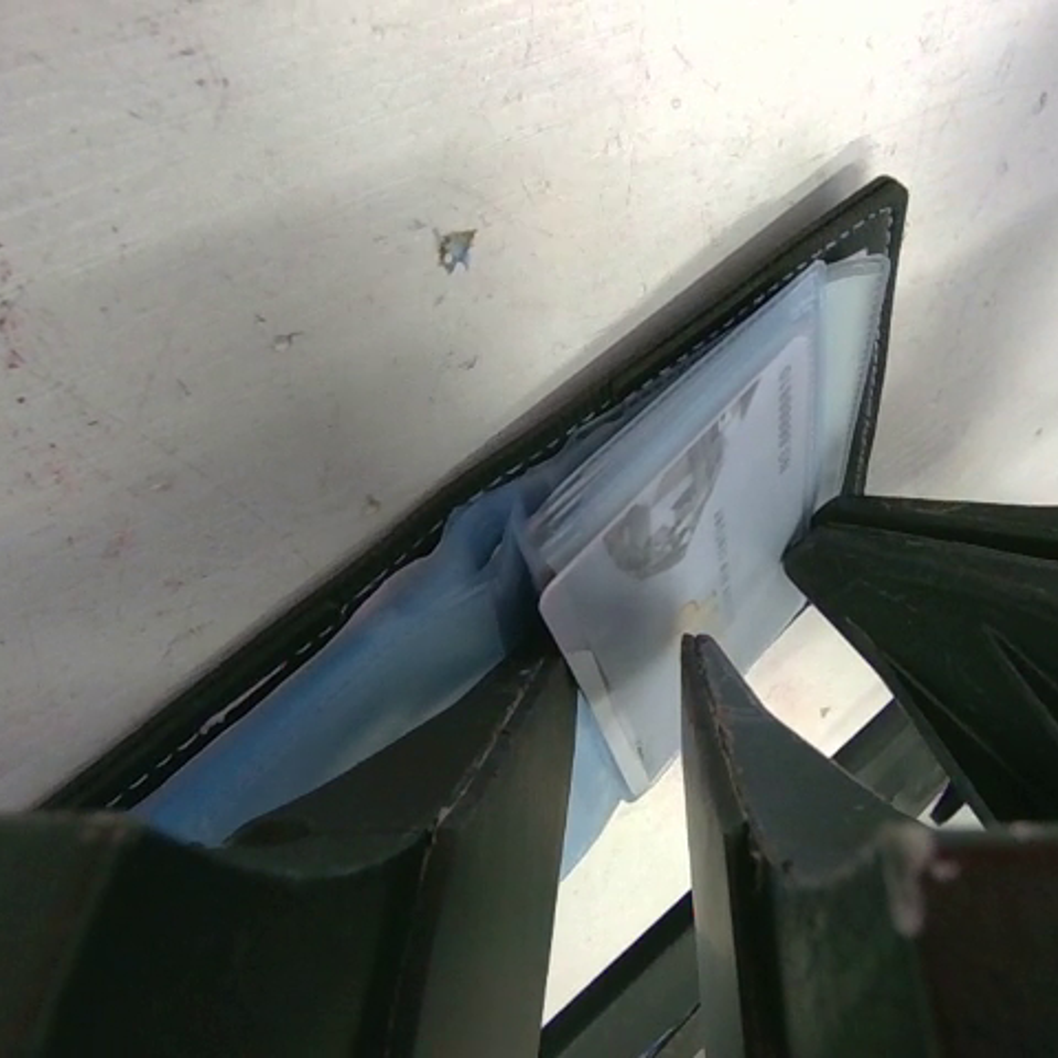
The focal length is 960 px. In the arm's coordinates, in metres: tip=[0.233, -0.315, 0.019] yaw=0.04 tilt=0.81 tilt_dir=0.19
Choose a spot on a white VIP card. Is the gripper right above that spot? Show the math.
White VIP card: at (708, 527)
Going straight down, the gripper lands at: (614, 642)
Offset right in the picture ≈ 0.023 m
Offset up in the picture ≈ 0.008 m
Picture right, in the arm's axes = (cos(yaw), sin(yaw)) = (cos(0.04), sin(0.04)) = (0.999, 0.040)
Picture up, in the arm's axes = (-sin(yaw), cos(yaw)) = (-0.040, 0.999)
Move = offset right · picture right + offset up · picture up = 0.023 · (0.999, 0.040) + 0.008 · (-0.040, 0.999) = (0.023, 0.009) m
Goal = tip + move = (0.233, -0.315) + (0.023, 0.009) = (0.256, -0.306) m
Distance to move = √(0.023² + 0.009²) = 0.025 m
Lined up (within 0.02 m)? 0.025 ≥ 0.02, so no
